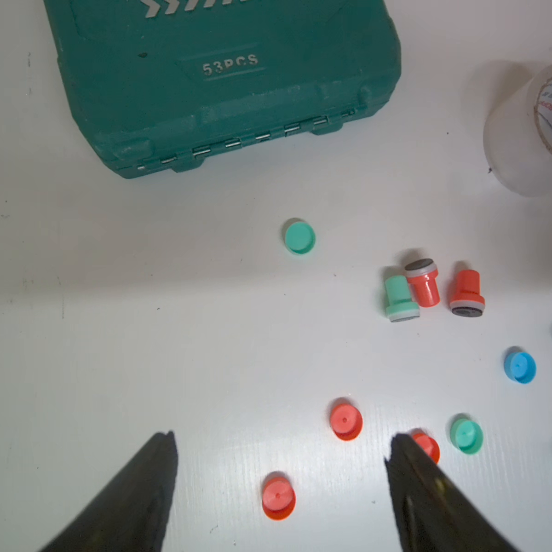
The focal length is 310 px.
Query: What horizontal direction, left or right, takes the teal cap located at column 466, row 434 to the green case located at column 193, row 79 in this picture?
Result: left
Query: Tell me whether the green case located at column 193, row 79 is left or right of the blue cap located at column 518, row 363 in the image.
Result: left
Query: Is the red cap located at column 279, row 497 located at a straight-line distance greater than 130 millimeters from the gripper's fingertips?
Result: yes
Query: In this photo, would you say the red cap located at column 279, row 497 is down or up from the blue cap located at column 518, row 363?
Result: down
